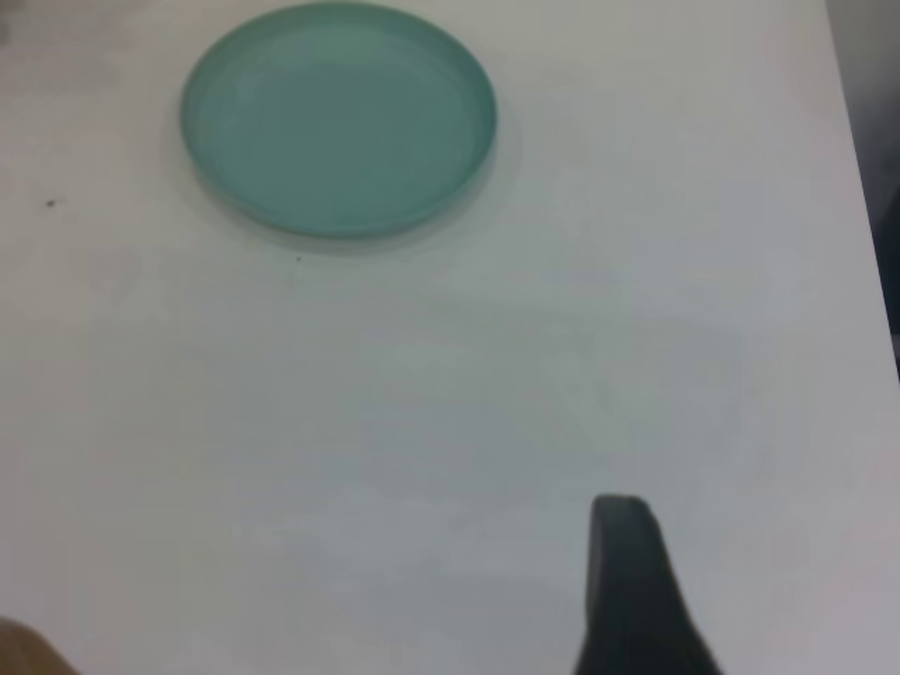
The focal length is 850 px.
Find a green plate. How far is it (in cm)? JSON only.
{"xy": [336, 120], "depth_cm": 57.8}
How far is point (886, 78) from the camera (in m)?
0.914
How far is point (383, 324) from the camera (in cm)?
50.6
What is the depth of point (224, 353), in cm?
48.9
